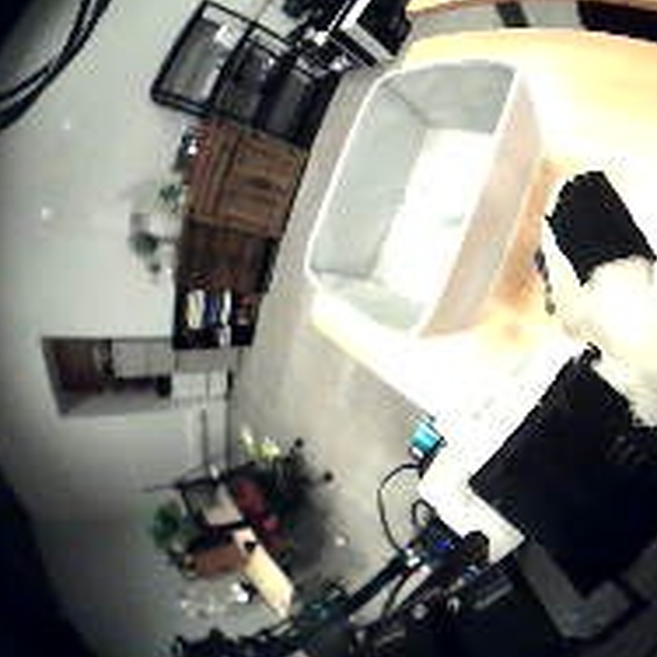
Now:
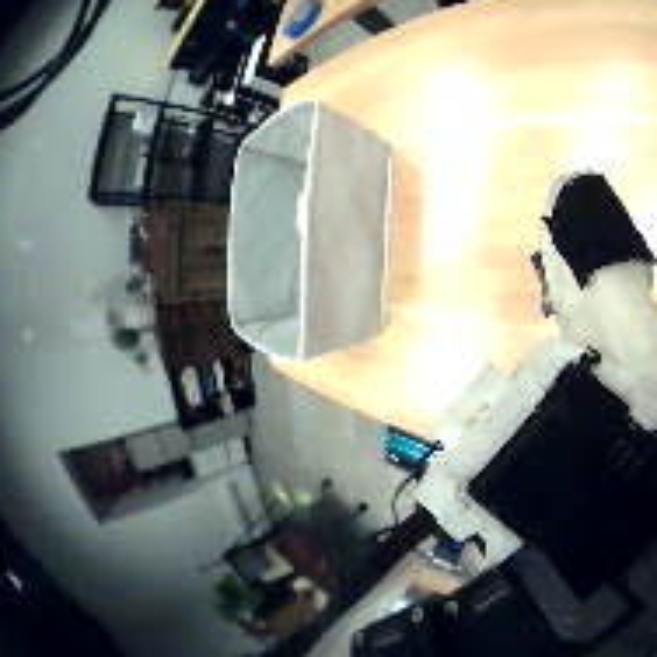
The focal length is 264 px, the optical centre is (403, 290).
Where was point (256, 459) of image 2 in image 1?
[234, 397]
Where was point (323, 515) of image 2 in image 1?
[285, 473]
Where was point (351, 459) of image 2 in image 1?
[331, 427]
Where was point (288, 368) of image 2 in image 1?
[339, 328]
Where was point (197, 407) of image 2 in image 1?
[195, 331]
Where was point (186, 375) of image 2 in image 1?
[194, 297]
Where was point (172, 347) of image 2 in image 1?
[188, 265]
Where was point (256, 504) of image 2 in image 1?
[220, 441]
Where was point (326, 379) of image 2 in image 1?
[380, 354]
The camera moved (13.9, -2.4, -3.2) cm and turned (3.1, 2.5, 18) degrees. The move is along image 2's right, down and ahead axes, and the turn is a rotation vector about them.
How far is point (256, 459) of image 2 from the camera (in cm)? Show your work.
Same point in image 1: (234, 397)
Lens distortion: too large to triangulate
Depth by eye ≈ 262.6 cm
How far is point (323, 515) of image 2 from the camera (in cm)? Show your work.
Same point in image 1: (285, 473)
Lens distortion: too large to triangulate
Depth by eye ≈ 189.2 cm
